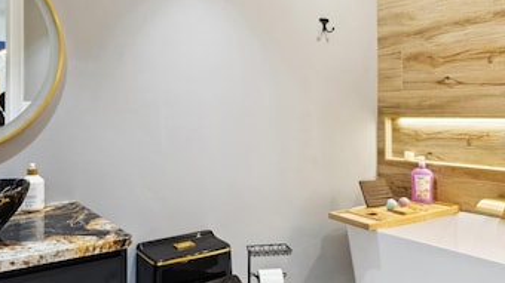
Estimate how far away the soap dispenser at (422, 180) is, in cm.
283.2
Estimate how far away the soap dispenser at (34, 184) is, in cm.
174.0
